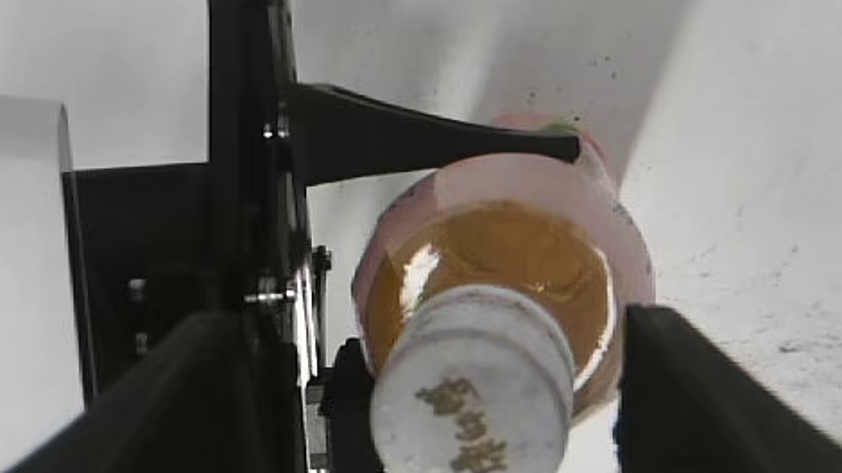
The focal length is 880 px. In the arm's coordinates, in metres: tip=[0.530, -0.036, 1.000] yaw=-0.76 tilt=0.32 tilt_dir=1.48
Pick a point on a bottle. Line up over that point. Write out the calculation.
Bottle: pixel (479, 335)
Going straight down, the gripper lands at: (443, 348)
Error right in the image ≈ 0.006 m
Error up in the image ≈ 0.001 m
Image right, in the arm's axes = (cos(yaw), sin(yaw)) = (cos(-0.76), sin(-0.76)) = (0.725, -0.689)
Image up, in the arm's axes = (-sin(yaw), cos(yaw)) = (0.689, 0.725)
Move = error right · image right + error up · image up = 0.006 · (0.725, -0.689) + 0.001 · (0.689, 0.725) = (0.005, -0.003) m
New position = tip + move = (0.530, -0.036) + (0.005, -0.003) = (0.535, -0.039) m
Length of the move = √(0.005² + (-0.003)²) = 0.006 m
Lined up already (within 0.02 m)? 0.006 < 0.02, so yes
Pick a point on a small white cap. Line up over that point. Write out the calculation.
Small white cap: pixel (472, 407)
Going straight down, the gripper lands at: (443, 348)
Error right in the image ≈ 0.005 m
Error up in the image ≈ -0.009 m
Image right, in the arm's axes = (cos(yaw), sin(yaw)) = (cos(-0.76), sin(-0.76)) = (0.725, -0.689)
Image up, in the arm's axes = (-sin(yaw), cos(yaw)) = (0.689, 0.725)
Move = error right · image right + error up · image up = 0.005 · (0.725, -0.689) + (-0.009) · (0.689, 0.725) = (-0.003, -0.010) m
New position = tip + move = (0.530, -0.036) + (-0.003, -0.010) = (0.527, -0.046) m
Length of the move = √((-0.003)² + (-0.010)²) = 0.010 m
Lined up already (within 0.02 m)? 0.010 < 0.02, so yes
